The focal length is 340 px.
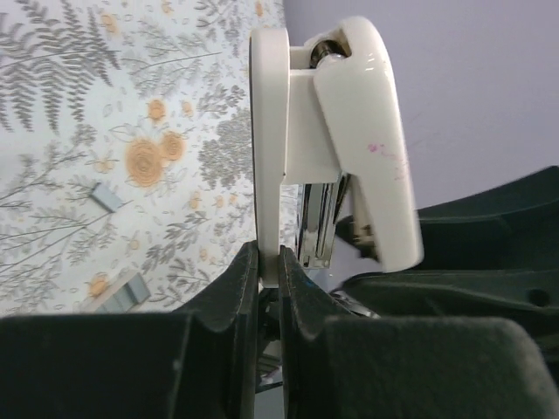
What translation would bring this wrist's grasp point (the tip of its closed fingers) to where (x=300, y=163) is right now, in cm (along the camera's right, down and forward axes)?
(1.0, -3.4, -4.1)

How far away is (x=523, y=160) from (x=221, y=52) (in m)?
0.493

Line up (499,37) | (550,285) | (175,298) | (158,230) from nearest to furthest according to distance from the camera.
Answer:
(550,285), (158,230), (175,298), (499,37)

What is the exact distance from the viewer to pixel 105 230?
0.290 metres

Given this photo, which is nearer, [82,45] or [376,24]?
[82,45]

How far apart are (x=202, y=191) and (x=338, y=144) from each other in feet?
1.017

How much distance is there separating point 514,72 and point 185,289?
55.9 centimetres

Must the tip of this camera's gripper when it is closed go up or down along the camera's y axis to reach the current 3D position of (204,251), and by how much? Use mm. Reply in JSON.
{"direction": "down", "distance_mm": 28}

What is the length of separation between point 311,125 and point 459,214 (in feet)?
0.367

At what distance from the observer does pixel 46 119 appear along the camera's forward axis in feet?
0.808

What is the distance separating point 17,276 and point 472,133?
0.626 m

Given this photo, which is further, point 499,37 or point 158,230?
point 499,37

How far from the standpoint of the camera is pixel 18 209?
23.2cm

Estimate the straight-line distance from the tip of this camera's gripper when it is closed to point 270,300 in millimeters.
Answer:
393

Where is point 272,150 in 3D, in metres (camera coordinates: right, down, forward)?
(0.000, -0.019, 0.102)

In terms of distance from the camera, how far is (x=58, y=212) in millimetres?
255

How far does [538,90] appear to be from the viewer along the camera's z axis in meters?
0.501

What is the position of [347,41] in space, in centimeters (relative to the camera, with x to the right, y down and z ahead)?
(2.0, -4.7, 9.3)

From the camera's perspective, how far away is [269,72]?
8.8cm

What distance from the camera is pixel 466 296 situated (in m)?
0.146

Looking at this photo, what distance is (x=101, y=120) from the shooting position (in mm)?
285

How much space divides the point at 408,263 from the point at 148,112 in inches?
11.10

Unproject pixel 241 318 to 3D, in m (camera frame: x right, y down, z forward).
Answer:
(-0.007, 0.023, 0.075)

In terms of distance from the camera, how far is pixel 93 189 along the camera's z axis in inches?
10.94

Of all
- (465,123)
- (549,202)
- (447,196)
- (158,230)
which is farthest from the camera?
(447,196)

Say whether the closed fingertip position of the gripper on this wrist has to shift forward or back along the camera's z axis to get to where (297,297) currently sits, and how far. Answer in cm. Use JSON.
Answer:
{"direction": "back", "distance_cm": 6.1}

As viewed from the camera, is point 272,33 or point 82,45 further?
point 82,45
